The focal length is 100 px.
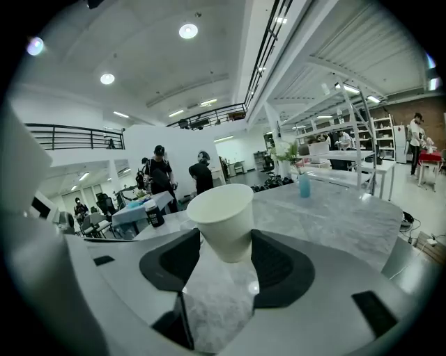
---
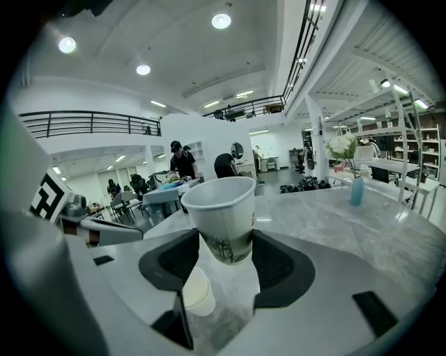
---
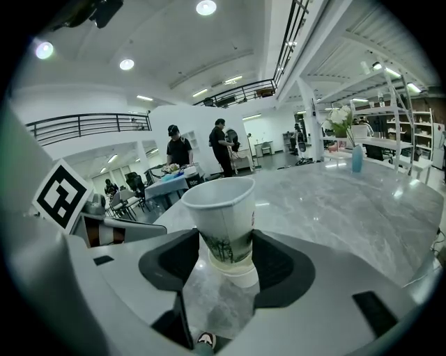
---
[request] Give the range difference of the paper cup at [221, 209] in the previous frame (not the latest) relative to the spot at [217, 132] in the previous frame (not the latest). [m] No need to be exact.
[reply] That's about -3.5 m.
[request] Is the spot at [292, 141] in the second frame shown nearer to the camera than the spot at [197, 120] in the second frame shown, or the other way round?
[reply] That's the spot at [197, 120] in the second frame shown.
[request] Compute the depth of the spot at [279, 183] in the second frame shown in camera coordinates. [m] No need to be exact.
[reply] Somewhere near 3.1 m.
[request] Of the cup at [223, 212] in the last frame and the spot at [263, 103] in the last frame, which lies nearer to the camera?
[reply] Looks like the cup at [223, 212] in the last frame.
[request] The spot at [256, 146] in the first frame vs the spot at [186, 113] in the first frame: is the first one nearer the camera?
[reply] yes
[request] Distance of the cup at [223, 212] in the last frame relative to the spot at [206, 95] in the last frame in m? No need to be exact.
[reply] I'd say 8.8 m.
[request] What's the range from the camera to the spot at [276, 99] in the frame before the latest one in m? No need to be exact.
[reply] About 4.3 m.
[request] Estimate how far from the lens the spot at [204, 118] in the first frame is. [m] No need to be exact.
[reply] It's 5.0 m away.
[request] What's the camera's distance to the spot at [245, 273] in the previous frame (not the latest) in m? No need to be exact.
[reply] The spot at [245, 273] in the previous frame (not the latest) sits about 0.2 m away.
